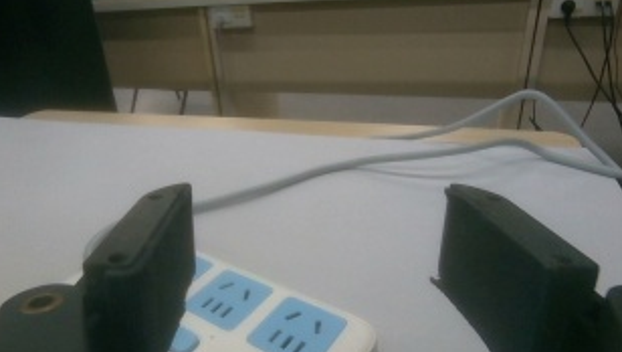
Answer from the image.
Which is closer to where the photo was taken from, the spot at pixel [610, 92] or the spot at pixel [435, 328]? The spot at pixel [435, 328]
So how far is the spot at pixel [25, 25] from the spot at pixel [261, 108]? 1100 mm
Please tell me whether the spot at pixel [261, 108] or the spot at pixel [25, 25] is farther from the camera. The spot at pixel [261, 108]
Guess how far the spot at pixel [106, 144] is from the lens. 494 mm
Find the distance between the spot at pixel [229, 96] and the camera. 2068 mm
